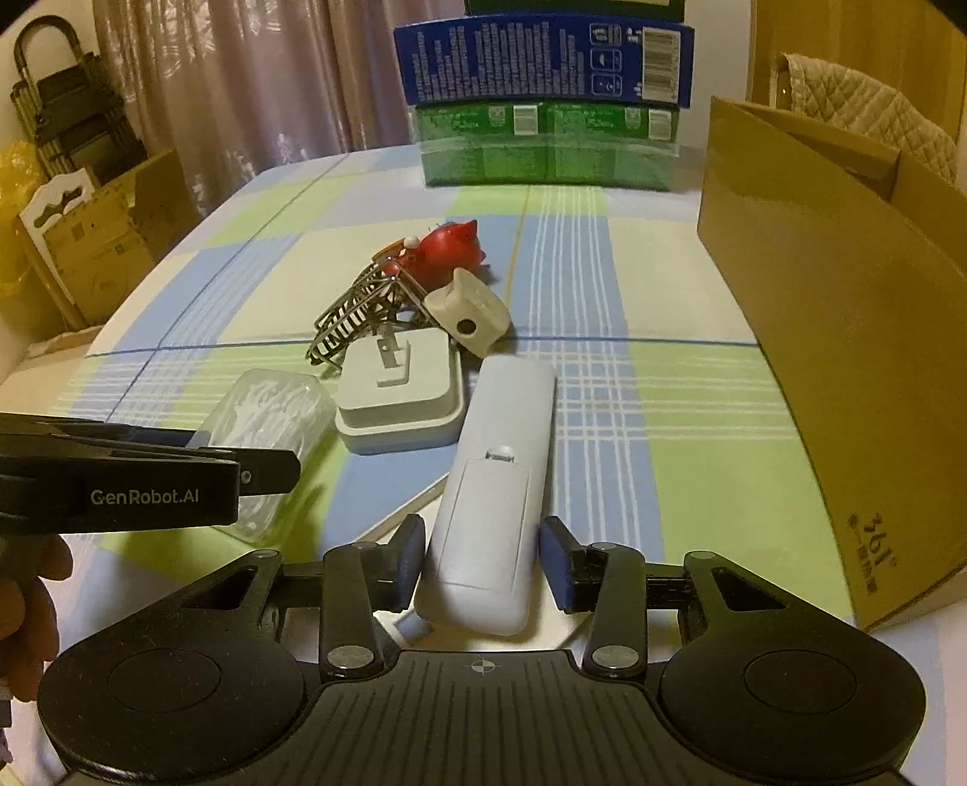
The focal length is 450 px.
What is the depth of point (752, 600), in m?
0.07
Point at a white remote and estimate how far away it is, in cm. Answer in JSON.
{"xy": [478, 566], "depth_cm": 13.1}
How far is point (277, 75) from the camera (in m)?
1.07
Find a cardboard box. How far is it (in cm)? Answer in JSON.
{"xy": [505, 55], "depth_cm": 32.1}
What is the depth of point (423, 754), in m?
0.04
